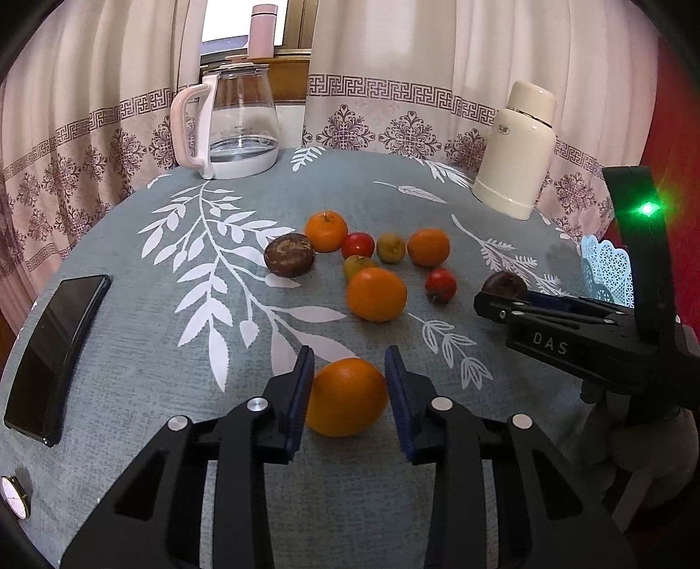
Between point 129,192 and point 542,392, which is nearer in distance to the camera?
point 542,392

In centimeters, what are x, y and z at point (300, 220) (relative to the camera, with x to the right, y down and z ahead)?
(-5.0, -7.2, 28.1)

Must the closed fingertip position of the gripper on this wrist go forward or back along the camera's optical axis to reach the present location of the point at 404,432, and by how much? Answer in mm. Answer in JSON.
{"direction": "back", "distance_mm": 56}

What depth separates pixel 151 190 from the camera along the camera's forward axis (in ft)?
1.02

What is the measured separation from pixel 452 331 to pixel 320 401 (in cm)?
12.1

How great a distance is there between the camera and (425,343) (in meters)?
0.18

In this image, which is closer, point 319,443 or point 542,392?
point 319,443

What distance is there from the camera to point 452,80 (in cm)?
43.8

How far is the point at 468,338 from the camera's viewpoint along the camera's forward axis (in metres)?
0.18

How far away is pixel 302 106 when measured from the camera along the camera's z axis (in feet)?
1.67

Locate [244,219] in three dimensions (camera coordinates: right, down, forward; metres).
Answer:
(-0.112, -0.074, 0.273)

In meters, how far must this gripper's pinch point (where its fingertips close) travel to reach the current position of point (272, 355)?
0.06

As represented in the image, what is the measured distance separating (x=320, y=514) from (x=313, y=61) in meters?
0.64

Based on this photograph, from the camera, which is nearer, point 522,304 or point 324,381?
point 324,381

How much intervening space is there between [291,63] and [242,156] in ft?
1.02

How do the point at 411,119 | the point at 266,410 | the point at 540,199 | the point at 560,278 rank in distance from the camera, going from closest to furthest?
the point at 266,410 → the point at 560,278 → the point at 411,119 → the point at 540,199

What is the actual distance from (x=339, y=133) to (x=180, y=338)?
0.54m

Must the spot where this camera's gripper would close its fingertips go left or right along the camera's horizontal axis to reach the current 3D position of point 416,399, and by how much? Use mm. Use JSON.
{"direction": "right", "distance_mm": 23}

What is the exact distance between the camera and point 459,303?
0.21 metres

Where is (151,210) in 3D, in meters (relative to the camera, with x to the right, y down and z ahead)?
(-0.252, -0.098, 0.270)

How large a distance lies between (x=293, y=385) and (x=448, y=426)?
53 mm

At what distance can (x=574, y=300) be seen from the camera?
0.509 feet

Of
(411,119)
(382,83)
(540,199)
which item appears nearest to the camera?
(382,83)

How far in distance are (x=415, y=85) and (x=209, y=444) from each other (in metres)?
0.66

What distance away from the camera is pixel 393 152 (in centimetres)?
57.8

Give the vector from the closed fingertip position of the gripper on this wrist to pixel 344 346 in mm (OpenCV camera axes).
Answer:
(-2, 4, 41)

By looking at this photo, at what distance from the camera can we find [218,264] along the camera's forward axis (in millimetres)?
217
